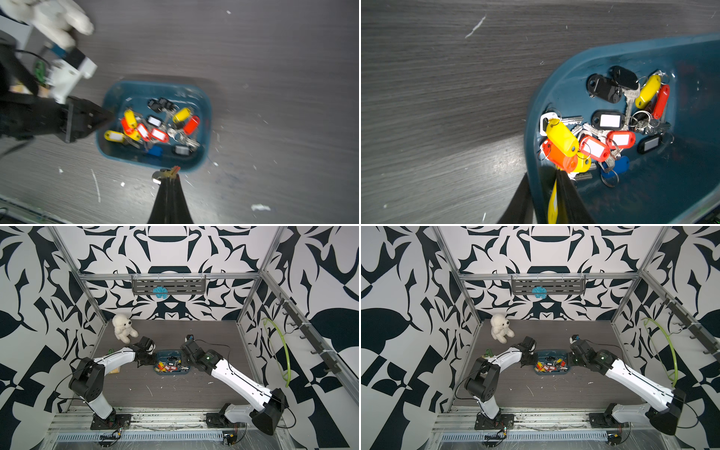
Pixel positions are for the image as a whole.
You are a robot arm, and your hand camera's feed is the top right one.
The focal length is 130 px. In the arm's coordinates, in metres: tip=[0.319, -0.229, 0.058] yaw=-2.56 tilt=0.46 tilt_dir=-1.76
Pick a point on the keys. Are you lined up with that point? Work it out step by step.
Keys: at (593, 147)
Spot straight below the gripper: (529, 153)
Offset right in the picture ≈ 0.068 m
Offset up in the picture ≈ 0.005 m
Picture right, in the arm's axes = (cos(yaw), sin(yaw)) = (cos(-2.56), sin(-2.56)) = (-0.836, -0.549)
Picture up, in the arm's axes = (-sin(yaw), cos(yaw)) = (0.549, -0.836)
Move = offset right · picture right + offset up · picture up = 0.068 · (-0.836, -0.549) + 0.005 · (0.549, -0.836) = (-0.054, -0.042) m
New position = tip + move = (0.319, -0.229) + (-0.054, -0.042) = (0.265, -0.271) m
Distance to move = √((-0.054)² + (-0.042)²) = 0.068 m
Lined up (within 0.02 m)? 0.068 ≥ 0.02, so no
